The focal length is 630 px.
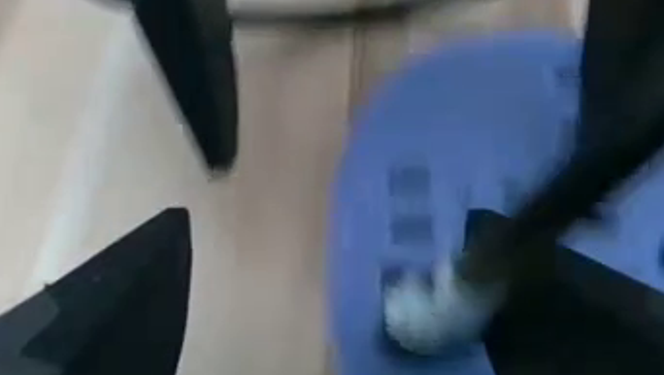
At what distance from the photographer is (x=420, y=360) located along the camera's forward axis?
12.2cm

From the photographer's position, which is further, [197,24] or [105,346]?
[197,24]

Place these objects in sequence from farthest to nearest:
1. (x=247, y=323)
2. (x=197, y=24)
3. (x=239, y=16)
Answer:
(x=239, y=16)
(x=247, y=323)
(x=197, y=24)

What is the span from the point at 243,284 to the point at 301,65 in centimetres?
6.4

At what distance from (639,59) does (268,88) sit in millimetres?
95

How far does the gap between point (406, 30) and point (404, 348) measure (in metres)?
0.097

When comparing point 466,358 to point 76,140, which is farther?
point 76,140

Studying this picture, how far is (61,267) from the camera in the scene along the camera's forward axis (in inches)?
6.12

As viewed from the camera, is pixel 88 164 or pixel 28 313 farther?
pixel 88 164

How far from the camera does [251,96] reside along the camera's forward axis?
0.174 m

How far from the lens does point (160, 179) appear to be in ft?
0.540

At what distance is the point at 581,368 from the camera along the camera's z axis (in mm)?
78

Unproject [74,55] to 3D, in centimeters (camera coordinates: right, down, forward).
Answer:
(-7.7, -3.9, 17.8)

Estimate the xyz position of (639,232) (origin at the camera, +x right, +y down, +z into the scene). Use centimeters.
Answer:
(6.1, 0.8, 13.2)

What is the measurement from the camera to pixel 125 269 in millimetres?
77

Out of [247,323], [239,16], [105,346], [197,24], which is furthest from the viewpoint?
[239,16]

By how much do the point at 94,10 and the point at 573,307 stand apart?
0.531 ft

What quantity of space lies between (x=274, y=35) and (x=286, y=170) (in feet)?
0.141

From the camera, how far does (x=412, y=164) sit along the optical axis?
0.441 ft

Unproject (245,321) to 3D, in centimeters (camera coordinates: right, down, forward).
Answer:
(-2.1, 3.2, 15.2)

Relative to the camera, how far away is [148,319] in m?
0.077

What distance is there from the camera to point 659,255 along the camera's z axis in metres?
0.131
